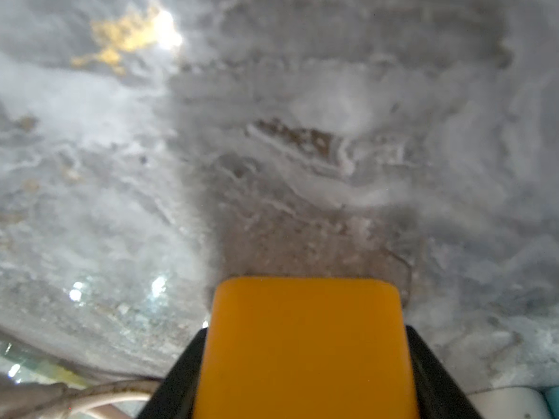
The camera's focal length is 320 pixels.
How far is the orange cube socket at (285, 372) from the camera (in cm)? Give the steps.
True span ≈ 4.5 cm
Edge pixels: (200, 372), (412, 372)
Span in the image = 412 − 200 = 212 px
Distance = focal length × true span ÷ span in the image = 320 × 4.5 ÷ 212 = 6.8 cm
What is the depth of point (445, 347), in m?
0.109
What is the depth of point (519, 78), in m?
0.044
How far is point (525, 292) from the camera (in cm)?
8.3
